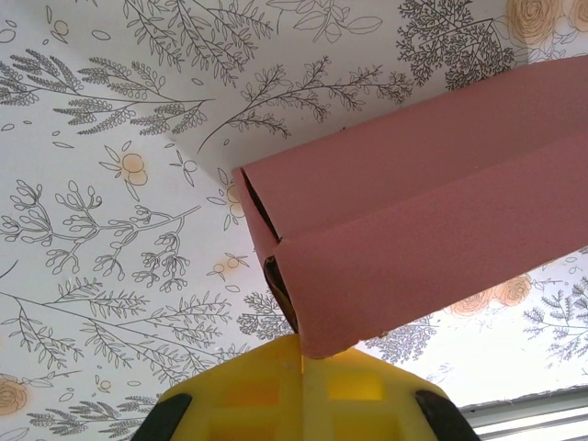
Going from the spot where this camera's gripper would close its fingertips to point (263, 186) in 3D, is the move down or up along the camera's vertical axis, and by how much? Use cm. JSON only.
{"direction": "up", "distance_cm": 4.9}

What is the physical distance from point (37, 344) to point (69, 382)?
3.2 cm

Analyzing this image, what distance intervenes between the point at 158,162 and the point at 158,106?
29mm

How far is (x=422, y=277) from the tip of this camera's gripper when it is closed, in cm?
3.6

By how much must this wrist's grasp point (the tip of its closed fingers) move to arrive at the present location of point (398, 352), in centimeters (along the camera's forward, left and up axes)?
(18.1, -7.6, -6.7)

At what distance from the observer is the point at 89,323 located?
21.0 cm

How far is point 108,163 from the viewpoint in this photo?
0.613 feet

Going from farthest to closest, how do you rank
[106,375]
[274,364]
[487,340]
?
[487,340], [106,375], [274,364]

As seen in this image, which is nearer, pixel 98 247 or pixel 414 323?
pixel 98 247

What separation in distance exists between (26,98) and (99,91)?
3.3 centimetres

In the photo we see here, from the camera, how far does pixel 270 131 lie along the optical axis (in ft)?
0.661

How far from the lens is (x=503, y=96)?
17.2 centimetres

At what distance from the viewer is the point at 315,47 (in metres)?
0.194

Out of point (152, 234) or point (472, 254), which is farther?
point (152, 234)

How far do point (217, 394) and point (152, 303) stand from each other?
0.169 m

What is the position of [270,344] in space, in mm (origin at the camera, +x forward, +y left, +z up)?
(84, 6, -29)

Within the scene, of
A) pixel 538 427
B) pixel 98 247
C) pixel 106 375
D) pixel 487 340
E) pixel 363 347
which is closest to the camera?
pixel 98 247

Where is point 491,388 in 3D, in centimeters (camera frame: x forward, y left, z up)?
(31.4, -17.2, -14.8)

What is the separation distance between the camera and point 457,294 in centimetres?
9.2

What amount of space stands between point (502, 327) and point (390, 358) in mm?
102

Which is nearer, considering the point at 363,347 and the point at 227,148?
the point at 227,148

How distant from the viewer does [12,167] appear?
177mm

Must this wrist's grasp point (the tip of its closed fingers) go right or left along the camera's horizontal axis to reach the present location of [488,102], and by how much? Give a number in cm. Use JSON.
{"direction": "right", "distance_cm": 9.1}

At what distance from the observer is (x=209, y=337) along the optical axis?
23.2 cm

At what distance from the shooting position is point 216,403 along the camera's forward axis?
62mm

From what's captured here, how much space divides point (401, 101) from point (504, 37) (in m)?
0.076

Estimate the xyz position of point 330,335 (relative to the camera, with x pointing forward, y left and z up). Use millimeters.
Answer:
(82, -8, -26)
